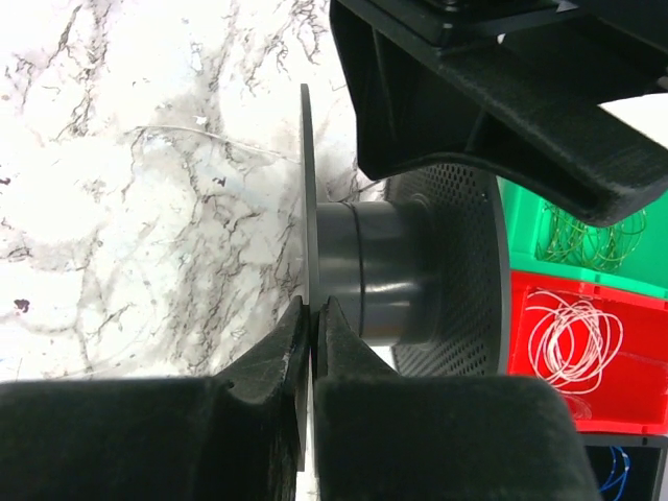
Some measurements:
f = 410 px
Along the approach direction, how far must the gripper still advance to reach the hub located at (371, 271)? 1.4 in.
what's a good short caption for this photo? gripper at work on a marbled surface
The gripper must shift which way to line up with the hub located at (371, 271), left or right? Right.
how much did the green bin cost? can't tell from the photo
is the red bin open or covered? open at the top
